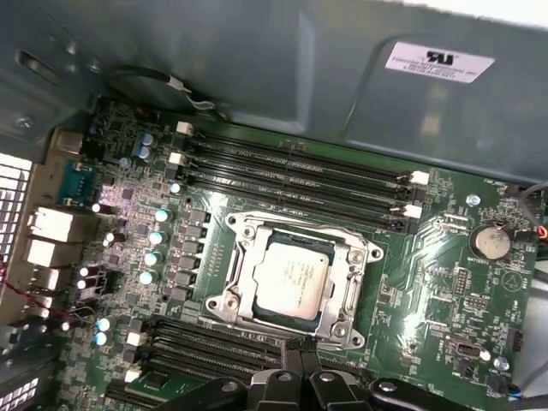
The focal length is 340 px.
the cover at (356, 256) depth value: 21.0 centimeters.
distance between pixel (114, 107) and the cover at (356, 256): 19.2 centimeters.
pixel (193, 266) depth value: 21.6 centimeters.
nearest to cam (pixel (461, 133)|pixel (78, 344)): Pixel (461, 133).
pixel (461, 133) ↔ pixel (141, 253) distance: 20.1 centimeters.
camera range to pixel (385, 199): 21.4 centimeters.
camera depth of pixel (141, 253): 22.6 centimeters.
